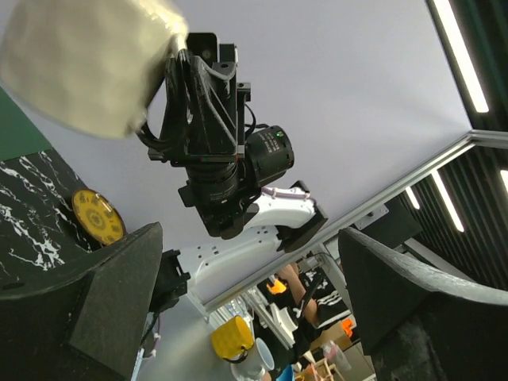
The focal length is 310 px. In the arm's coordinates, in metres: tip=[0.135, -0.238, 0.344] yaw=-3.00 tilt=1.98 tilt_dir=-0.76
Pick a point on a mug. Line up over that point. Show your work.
Mug: at (83, 61)
Going straight down, the gripper lands: left of the picture
Offset right in the picture ≈ -0.115 m (measured parallel to the ground, though from here the point appears right of the landing spot)
Offset up in the picture ≈ 0.009 m
Picture right, in the arm's axes = (cos(yaw), sin(yaw)) = (cos(-3.00), sin(-3.00)) = (-0.990, -0.141)
Picture up, in the arm's axes = (-sin(yaw), cos(yaw)) = (0.141, -0.990)
Move = offset right · picture right + offset up · picture up = -0.115 · (-0.990, -0.141) + 0.009 · (0.141, -0.990) = (0.115, 0.007) m
New position = tip + move = (0.135, -0.238) + (0.115, 0.007) = (0.250, -0.231) m
Distance to move = √(0.115² + 0.007²) = 0.115 m
Lined up before the move (within 0.02 m)? 0.115 ≥ 0.02, so no
